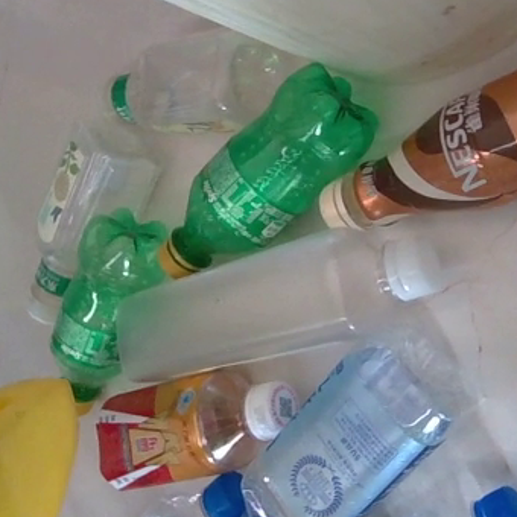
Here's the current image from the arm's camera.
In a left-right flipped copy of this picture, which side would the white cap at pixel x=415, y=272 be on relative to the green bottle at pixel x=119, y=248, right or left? left
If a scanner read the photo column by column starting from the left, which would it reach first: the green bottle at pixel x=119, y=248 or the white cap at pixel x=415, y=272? the green bottle
